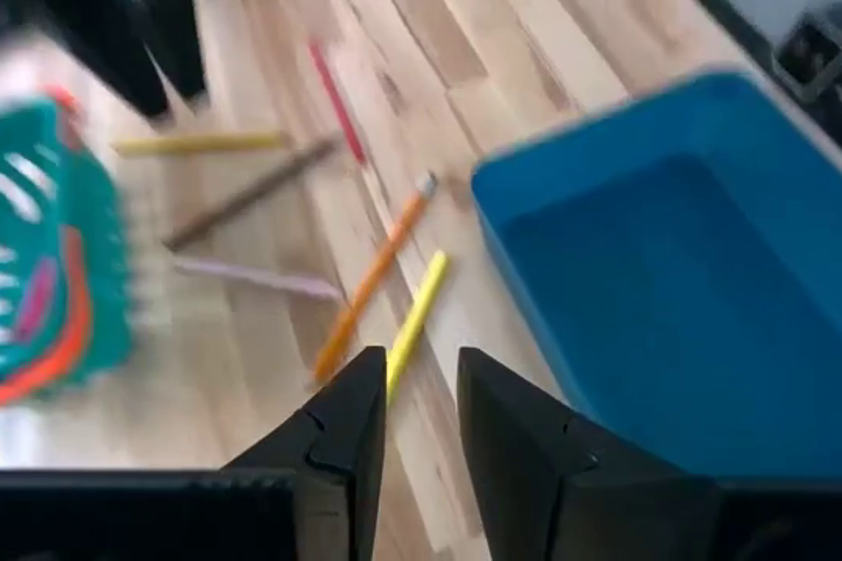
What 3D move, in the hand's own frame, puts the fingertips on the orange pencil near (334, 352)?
4.5 centimetres left, then 10.7 centimetres down, then 21.4 centimetres forward
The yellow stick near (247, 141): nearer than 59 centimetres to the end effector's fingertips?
Yes
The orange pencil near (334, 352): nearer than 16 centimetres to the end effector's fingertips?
No
